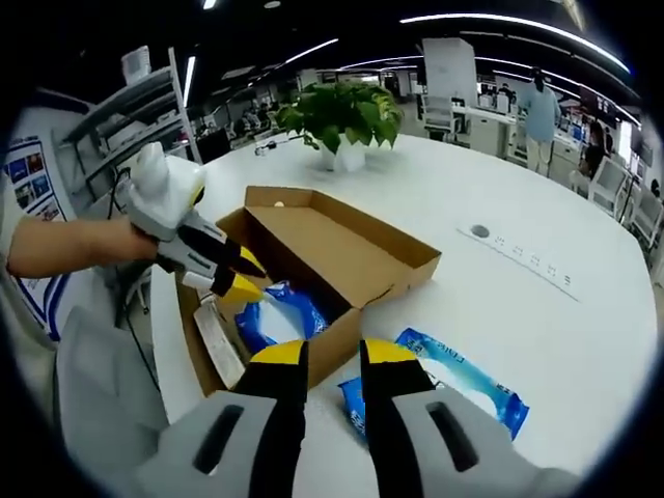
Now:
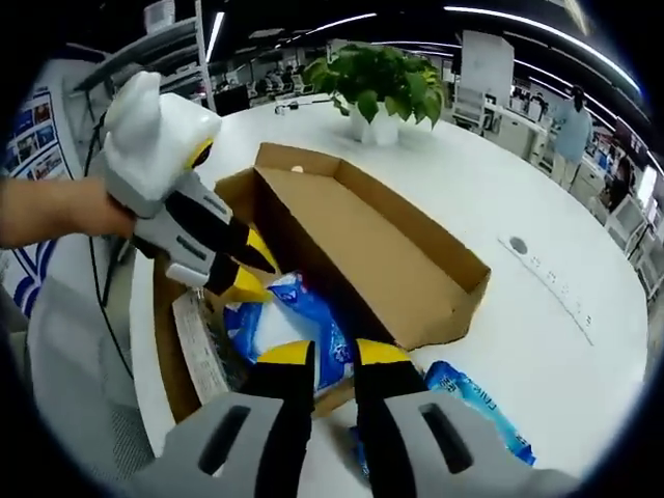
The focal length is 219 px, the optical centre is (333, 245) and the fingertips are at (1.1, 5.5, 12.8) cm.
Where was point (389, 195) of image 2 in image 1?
[356, 214]
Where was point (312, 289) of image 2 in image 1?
[298, 291]
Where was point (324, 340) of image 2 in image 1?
[308, 323]
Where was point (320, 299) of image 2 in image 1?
[303, 295]
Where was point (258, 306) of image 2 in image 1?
[257, 303]
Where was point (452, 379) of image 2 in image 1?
[417, 340]
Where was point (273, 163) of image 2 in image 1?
[259, 202]
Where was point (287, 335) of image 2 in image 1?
[282, 325]
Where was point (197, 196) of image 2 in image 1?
[198, 225]
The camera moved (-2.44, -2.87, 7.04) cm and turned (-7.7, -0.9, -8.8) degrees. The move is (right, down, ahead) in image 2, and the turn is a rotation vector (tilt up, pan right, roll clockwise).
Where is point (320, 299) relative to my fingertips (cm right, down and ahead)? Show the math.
Same point in image 1: (303, 295)
Lens distortion: small
With the camera's turn undone = (303, 295) rotated by (7.7, 0.9, 8.8) degrees = (302, 260)
Parallax in y = 260 - 299 = -39 px
Pixels from centre = 260 - 245 = 15 px
Depth = (focal length * move down - pixels from centre * move ahead) / parallax = (219 * (-2.87) - 15 * 7.04) / (-39) = (-628.53 - 105.6) / (-39) = -734.13 / (-39) = 18.8 cm
Right of the camera = (x - centre x) * depth / focal length = (320 - 333) * 18.8 / 219 = -1.1 cm
Down from the camera = (y - centre y) * depth / focal length = (299 - 245) * 18.8 / 219 = 4.6 cm
Offset = (right, down, depth) - fingertips = (-1.1, 4.6, 18.8) - (1.1, 5.5, 12.8) = (-2.2, -0.9, 6.0) cm
Is that point where the fingertips would close? no
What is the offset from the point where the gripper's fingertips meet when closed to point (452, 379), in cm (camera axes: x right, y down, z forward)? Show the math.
Same point in image 1: (417, 340)
Lens distortion: too large to triangulate
Depth: about 13.6 cm
Right of the camera: about 9.9 cm
Down from the camera: about 11.1 cm
Offset = (right, down, depth) - fingertips = (9.9, 11.1, 13.6) - (1.1, 5.5, 12.8) = (8.8, 5.6, 0.8) cm
Is that point where the fingertips would close? no
